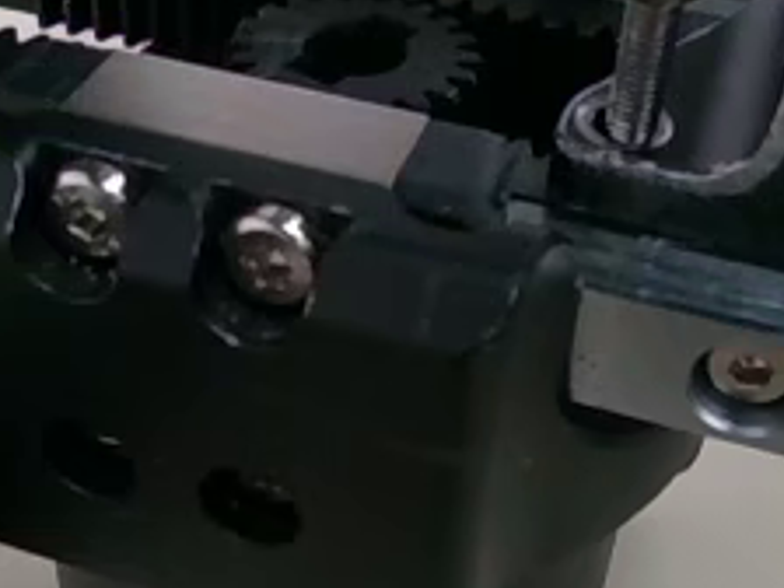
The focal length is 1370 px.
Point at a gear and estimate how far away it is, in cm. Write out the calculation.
Pixel: (369, 47)
Endpoints: (244, 21), (474, 67)
Span in the image = sqrt((474 - 244)^2 + (67 - 21)^2) = 235 px
Actual span ≈ 1.7 cm
Distance from the camera = focal length * actual span / span in the image = 1370 * 1.7 / 235 = 9.9 cm
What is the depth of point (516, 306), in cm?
6.7
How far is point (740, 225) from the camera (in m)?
0.072
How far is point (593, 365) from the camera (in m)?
0.077
